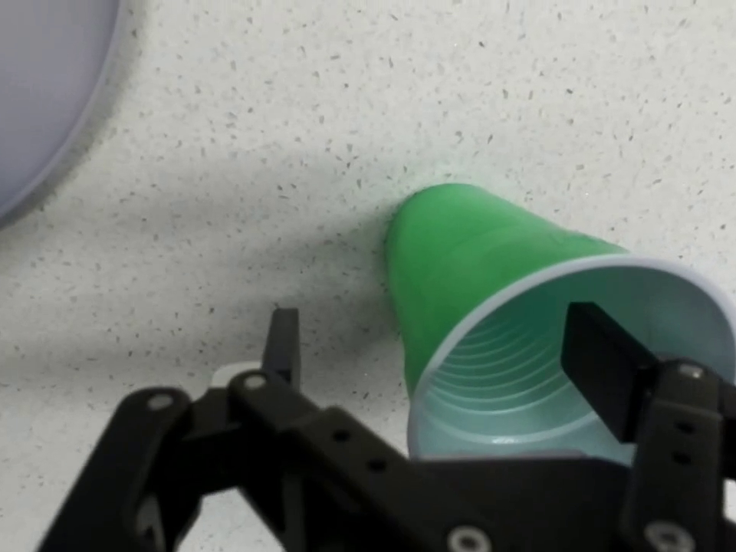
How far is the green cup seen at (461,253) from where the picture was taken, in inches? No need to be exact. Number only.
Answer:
7
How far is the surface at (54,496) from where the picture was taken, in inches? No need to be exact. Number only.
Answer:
11
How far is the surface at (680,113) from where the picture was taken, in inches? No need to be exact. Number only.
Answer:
10
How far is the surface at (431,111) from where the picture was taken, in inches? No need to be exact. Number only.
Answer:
9
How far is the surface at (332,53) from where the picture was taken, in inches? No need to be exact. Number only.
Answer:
8
